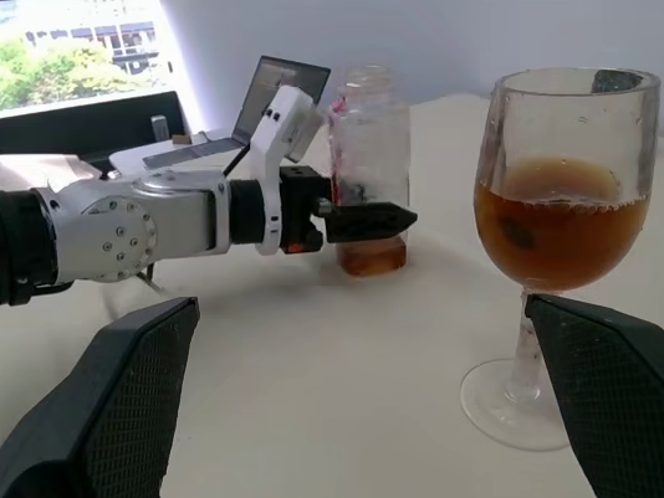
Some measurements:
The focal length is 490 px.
[request] farther from camera: the spot at pixel (301, 306) than the spot at pixel (212, 379)? True or false?
[reply] true
